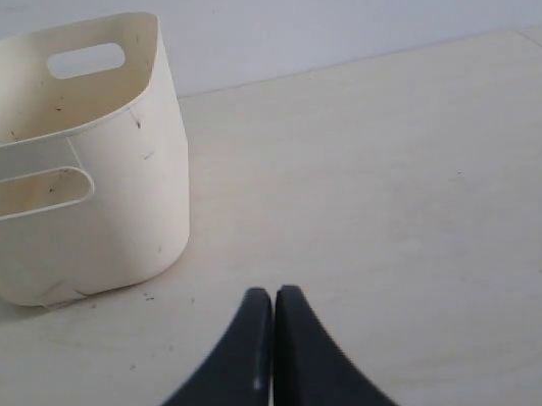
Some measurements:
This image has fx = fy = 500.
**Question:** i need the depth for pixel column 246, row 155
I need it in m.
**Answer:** Approx. 0.511 meters

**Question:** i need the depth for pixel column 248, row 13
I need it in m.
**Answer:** Approx. 0.597 meters

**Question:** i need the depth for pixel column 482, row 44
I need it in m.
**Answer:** Approx. 0.623 meters

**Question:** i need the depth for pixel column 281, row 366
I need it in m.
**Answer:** Approx. 0.098 meters

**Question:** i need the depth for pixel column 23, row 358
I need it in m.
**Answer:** Approx. 0.351 meters

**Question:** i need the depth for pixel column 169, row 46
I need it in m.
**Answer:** Approx. 0.613 meters

